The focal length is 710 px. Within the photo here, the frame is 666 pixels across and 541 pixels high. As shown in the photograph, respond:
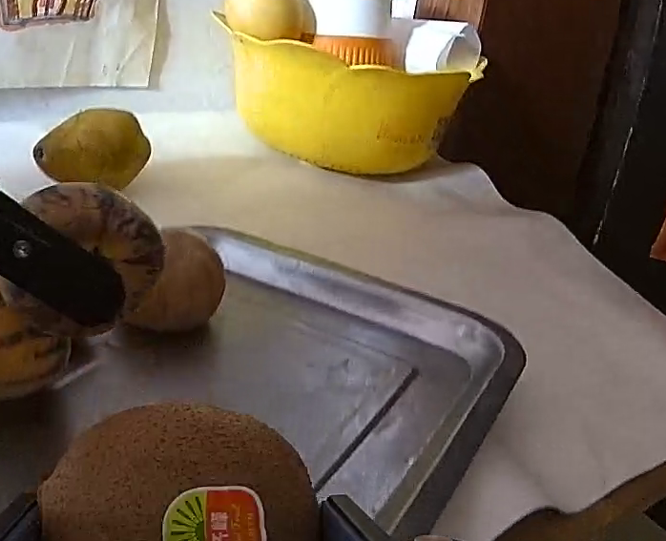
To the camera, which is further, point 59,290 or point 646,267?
point 646,267

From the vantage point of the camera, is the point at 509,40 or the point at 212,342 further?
the point at 509,40

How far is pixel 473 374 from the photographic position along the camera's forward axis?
1.025 feet

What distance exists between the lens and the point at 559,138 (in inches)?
28.45

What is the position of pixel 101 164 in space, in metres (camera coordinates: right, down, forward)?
(-0.138, -0.066, 0.412)

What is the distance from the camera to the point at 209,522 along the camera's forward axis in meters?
0.115

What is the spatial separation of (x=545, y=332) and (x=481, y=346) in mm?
87

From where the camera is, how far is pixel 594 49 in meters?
0.690

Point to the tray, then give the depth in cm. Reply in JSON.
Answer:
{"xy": [483, 349], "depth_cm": 32.0}

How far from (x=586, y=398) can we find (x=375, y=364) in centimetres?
11.7

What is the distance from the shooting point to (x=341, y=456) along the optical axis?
25.2cm

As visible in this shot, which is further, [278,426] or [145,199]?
[145,199]

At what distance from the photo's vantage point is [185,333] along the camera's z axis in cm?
30.9

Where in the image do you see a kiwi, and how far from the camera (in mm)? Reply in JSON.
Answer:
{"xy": [179, 528], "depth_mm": 113}

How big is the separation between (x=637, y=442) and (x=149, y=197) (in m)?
0.320

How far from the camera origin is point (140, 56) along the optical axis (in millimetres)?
573

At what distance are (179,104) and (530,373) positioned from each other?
0.406 m

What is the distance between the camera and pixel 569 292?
44.7 cm

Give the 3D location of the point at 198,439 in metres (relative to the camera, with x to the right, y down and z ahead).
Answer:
(-0.024, 0.031, 0.125)
